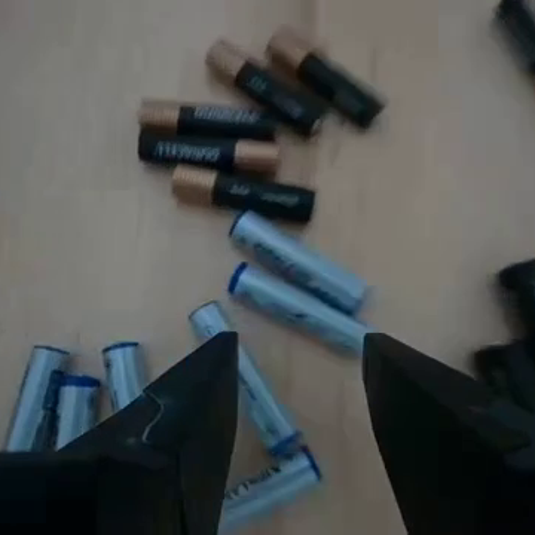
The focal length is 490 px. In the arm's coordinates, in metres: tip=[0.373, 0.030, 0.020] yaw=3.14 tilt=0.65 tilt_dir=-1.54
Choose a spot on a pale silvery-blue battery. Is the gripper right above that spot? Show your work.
Pale silvery-blue battery: pixel (256, 289)
Spot straight below the gripper: (291, 366)
Offset right in the image ≈ -0.010 m
Offset up in the image ≈ 0.020 m
Image right, in the arm's axes = (cos(yaw), sin(yaw)) = (cos(3.14), sin(3.14)) = (-1.000, 0.002)
Image up, in the arm's axes = (-sin(yaw), cos(yaw)) = (-0.002, -1.000)
Move = offset right * image right + offset up * image up = -0.010 * (-1.000, 0.002) + 0.020 * (-0.002, -1.000) = (0.010, -0.020) m
New position = tip + move = (0.373, 0.030) + (0.010, -0.020) = (0.383, 0.010) m
Distance to move = sqrt(0.010^2 + (-0.020)^2) = 0.022 m
Lined up (within 0.02 m)? 0.022 >= 0.02, so no
